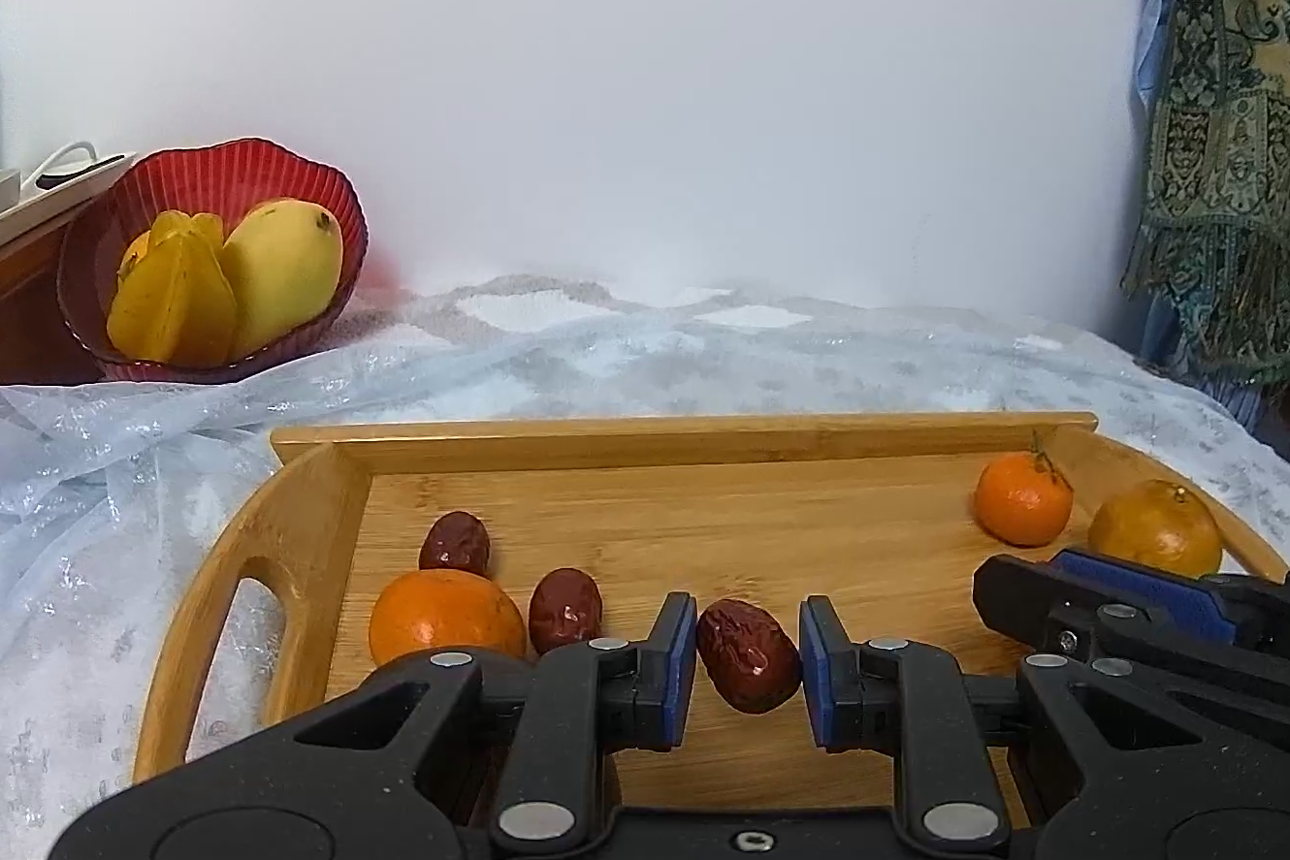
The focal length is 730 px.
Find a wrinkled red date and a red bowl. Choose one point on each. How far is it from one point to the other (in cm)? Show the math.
Wrinkled red date: at (748, 654), depth ≈ 13.7 cm
Red bowl: at (225, 177), depth ≈ 39.1 cm
Gap in the image plane ≈ 43.9 cm
Depth gap = 39.1 - 13.7 = 25.4 cm
Straight-line distance = √(gap in the image plane² + depth gap²) = √(43.9² + 25.4²) = 50.7 cm
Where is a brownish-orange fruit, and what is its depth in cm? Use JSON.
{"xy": [425, 611], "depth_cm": 16.1}
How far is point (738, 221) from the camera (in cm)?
59.1
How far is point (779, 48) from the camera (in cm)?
52.2
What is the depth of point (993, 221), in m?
0.648
